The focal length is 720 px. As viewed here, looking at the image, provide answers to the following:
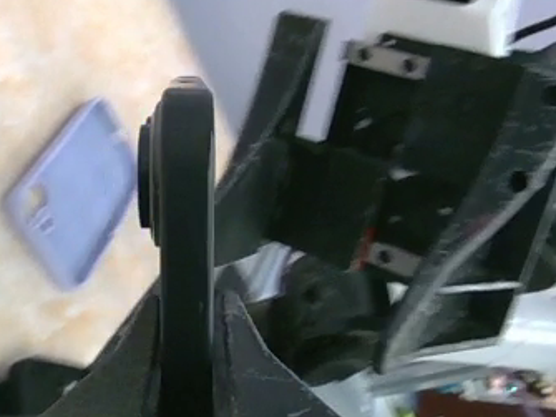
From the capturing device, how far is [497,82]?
28.0 cm

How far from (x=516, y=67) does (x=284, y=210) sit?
0.359ft

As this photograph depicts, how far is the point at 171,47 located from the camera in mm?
696

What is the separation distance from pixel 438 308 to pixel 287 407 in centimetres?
17.1

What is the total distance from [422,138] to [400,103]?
20 millimetres

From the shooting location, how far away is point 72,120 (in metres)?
0.494

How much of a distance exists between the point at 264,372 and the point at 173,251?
2.2 centimetres

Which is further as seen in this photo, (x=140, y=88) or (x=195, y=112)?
(x=140, y=88)

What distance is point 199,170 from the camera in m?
0.101

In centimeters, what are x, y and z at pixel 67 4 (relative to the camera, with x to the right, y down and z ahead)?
(-16.5, -15.9, 54.4)

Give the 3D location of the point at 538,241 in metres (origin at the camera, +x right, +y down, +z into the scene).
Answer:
(0.095, 0.012, 0.276)

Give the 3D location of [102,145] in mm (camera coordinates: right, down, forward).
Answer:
(-130, -47, 518)

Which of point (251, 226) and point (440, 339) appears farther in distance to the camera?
point (251, 226)

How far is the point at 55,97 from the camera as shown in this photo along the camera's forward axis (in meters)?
0.490

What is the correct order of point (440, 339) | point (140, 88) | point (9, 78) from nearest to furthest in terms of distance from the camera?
point (440, 339) → point (9, 78) → point (140, 88)

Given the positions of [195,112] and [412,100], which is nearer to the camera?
[195,112]

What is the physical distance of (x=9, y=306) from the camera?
388mm

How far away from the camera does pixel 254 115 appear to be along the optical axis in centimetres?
29.4

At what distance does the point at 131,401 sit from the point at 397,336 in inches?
5.88

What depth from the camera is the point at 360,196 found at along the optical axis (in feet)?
0.999

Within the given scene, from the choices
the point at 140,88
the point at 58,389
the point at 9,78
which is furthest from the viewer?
the point at 140,88

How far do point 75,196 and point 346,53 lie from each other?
0.236 m

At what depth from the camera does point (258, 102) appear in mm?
296
